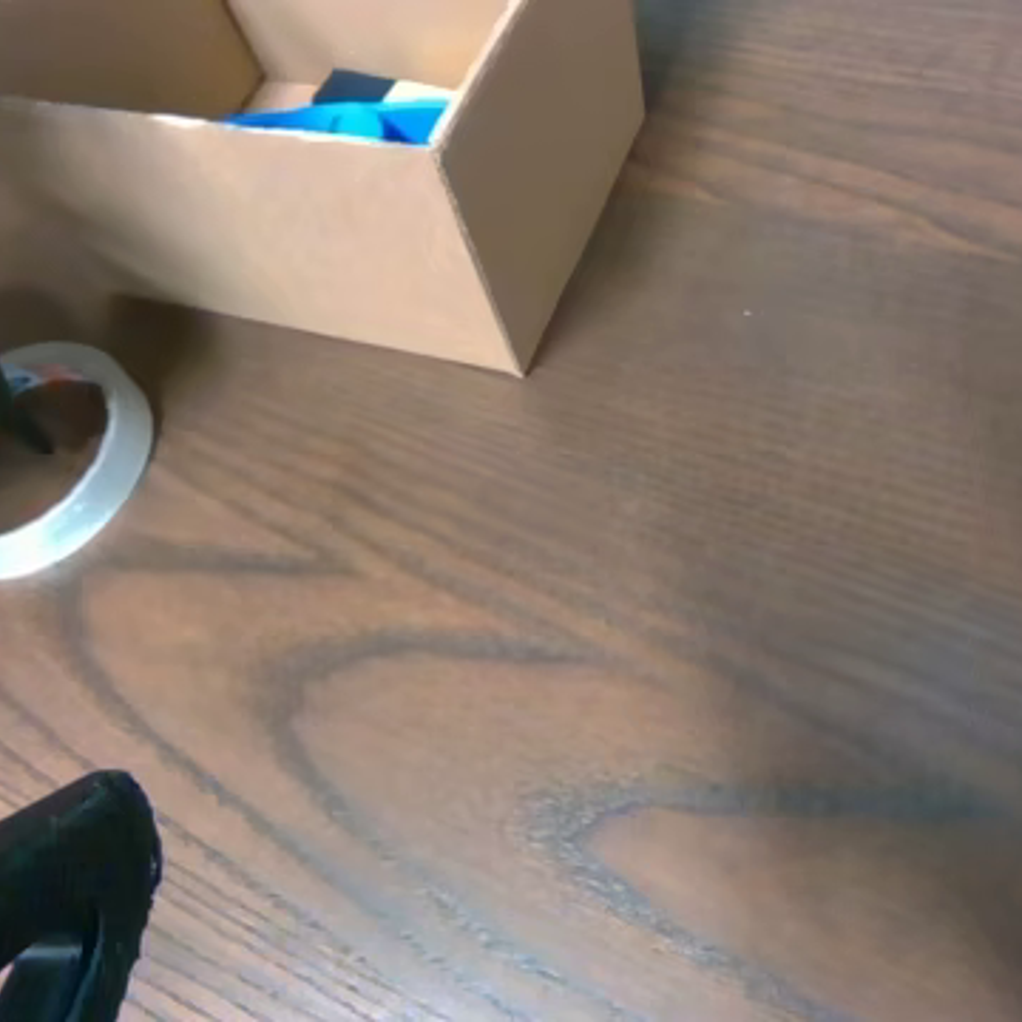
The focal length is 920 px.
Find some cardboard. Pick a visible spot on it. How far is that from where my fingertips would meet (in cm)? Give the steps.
Where the fingertips would meet: at (594, 845), depth: about 9.5 cm
Cardboard: at (398, 245), depth: about 27.5 cm
Ahead = object depth - fingertip depth = 27.5 - 9.5 = 18.0 cm
Right of the fingertips: about -5.9 cm
Down from the fingertips: about -11.3 cm
Distance = sqrt(ahead^2 + right^2 + down^2) = sqrt(18.0^2 + (-5.9)^2 + (-11.3)^2) = 22.1 cm
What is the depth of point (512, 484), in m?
0.300
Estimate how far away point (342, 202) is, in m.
0.267
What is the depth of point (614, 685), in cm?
26.4
